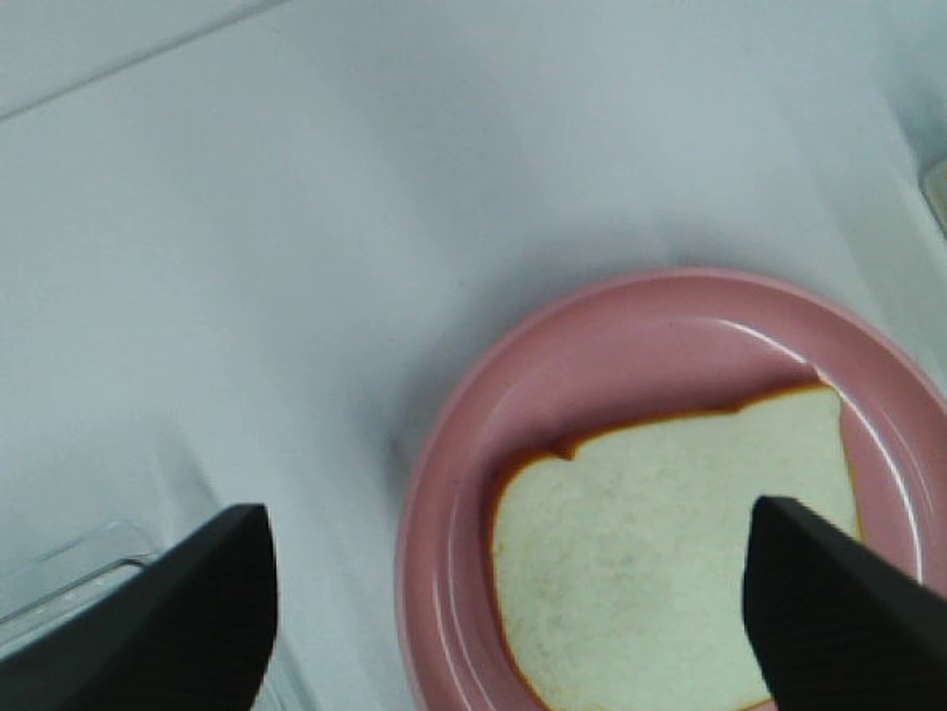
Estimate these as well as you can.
hand lateral shift for the white bread slice: right by 3.9 cm
fingertips to the white bread slice along approach axis: 12.3 cm
required lateral move for the plate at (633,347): right
tool tip to the plate along axis: 16.9 cm
